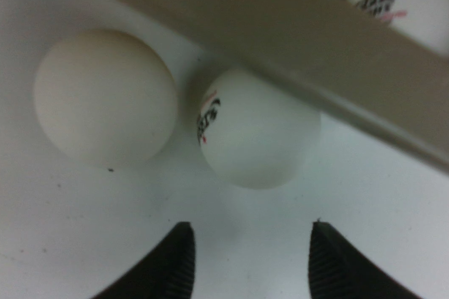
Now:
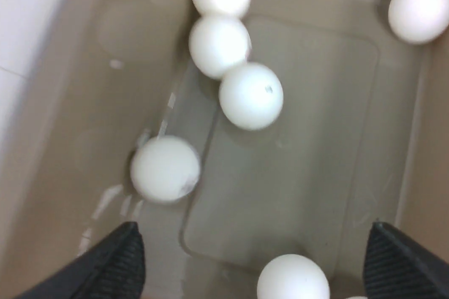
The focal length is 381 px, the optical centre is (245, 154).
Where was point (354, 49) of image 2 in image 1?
out of view
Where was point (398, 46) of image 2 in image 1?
out of view
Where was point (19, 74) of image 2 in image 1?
out of view
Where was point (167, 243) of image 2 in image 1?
out of view
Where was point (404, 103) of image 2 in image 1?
out of view
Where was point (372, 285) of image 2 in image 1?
on the gripper
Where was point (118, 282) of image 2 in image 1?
on the gripper
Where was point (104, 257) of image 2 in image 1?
on the gripper
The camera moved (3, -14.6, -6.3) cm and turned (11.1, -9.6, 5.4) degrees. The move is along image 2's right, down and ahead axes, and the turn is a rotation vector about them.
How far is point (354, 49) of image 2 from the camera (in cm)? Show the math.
Same point in image 1: out of view, so can't triangulate
Depth by eye ~ 27.7 cm
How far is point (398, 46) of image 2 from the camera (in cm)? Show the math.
Same point in image 1: out of view, so can't triangulate
Depth by eye ~ 27.4 cm
